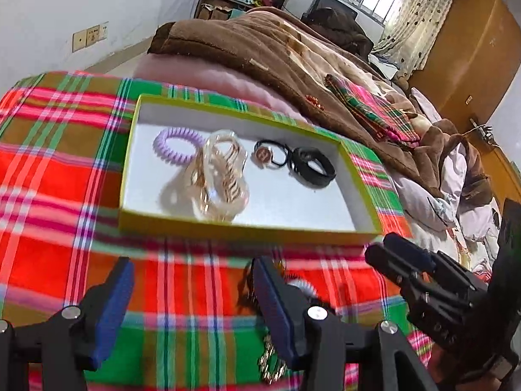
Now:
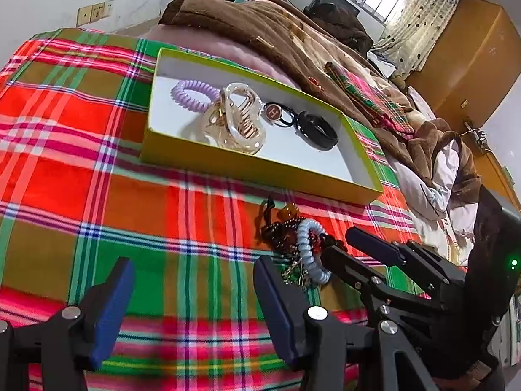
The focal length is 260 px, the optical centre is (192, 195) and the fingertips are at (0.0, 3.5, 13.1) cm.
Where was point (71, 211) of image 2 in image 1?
[53, 290]
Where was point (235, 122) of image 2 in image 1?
[216, 184]
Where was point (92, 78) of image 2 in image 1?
[71, 135]
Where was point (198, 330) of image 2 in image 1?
out of view
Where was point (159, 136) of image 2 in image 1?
[132, 216]
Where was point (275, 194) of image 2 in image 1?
[262, 251]
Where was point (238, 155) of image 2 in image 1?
[217, 225]
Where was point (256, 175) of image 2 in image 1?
[240, 236]
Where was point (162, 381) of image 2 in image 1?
out of view
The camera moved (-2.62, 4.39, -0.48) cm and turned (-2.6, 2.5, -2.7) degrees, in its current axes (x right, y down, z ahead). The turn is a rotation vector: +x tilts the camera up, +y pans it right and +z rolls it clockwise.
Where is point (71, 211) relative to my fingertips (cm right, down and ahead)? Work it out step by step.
Same point in image 1: (53, 290)
Lens distortion: too large to triangulate
Depth: about 15.7 cm
Right of the camera: about -7.9 cm
Down from the camera: about 1.0 cm
Offset = (right, down, depth) - fingertips = (-7.9, 1.0, 15.7) - (0.0, 3.5, 13.1) = (-7.9, -2.5, 2.6) cm
Between the fingers? no
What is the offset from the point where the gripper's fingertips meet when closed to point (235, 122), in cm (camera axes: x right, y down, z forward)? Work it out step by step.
Same point in image 1: (216, 184)
Lens distortion: small
Without the rotation = (216, 184) rotated by (2.6, -2.5, 2.7) degrees = (205, 173)
Shift in y = 173 - 122 = 51 px
Pixels from centre = 173 - 195 = -22 px
Depth = (focal length * move down - pixels from centre * move ahead) / shift = (260 * 4.39 - (-22) * (-0.48)) / 51 = (1141.4 - 10.56) / 51 = 1130.84 / 51 = 22.2 cm
Right of the camera: about 3.8 cm
Down from the camera: about -6.5 cm
Offset = (right, down, depth) - fingertips = (3.8, -6.5, 22.2) - (0.0, 3.5, 13.1) = (3.8, -10.0, 9.1) cm
Between the fingers? no
